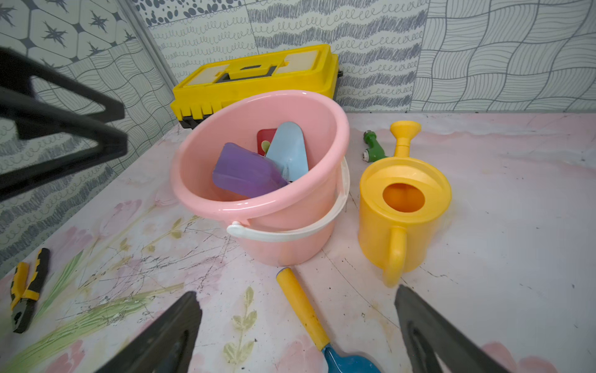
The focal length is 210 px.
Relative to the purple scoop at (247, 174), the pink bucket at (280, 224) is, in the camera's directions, 5 centimeters to the right, 5 centimeters down and 7 centimeters back.
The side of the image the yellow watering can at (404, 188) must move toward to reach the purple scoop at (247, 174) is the left.
